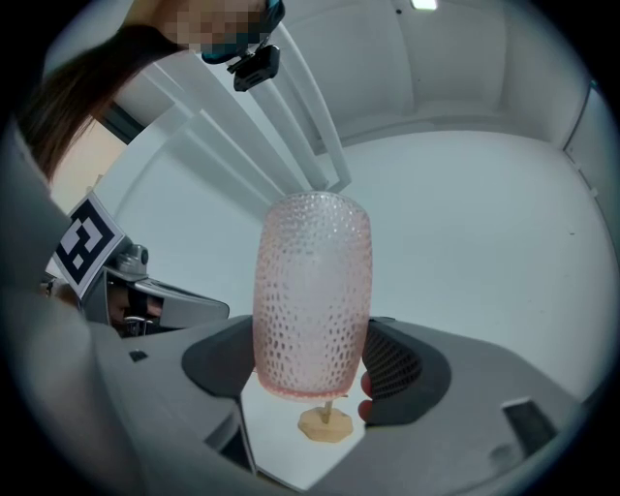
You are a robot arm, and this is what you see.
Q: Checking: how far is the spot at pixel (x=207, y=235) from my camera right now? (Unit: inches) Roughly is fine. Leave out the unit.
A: 24
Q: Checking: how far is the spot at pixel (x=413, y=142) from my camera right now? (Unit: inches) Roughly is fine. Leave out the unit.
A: 37
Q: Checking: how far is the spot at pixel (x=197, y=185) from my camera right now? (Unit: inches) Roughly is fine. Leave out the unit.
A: 22
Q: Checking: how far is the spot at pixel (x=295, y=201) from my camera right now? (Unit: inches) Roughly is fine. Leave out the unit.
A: 3
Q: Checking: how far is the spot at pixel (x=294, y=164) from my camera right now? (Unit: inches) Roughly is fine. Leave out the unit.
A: 45
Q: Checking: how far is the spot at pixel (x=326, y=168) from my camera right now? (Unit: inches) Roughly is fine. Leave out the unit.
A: 49
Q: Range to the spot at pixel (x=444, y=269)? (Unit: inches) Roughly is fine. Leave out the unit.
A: 23
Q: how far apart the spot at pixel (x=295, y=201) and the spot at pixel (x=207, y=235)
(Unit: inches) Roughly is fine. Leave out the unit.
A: 28
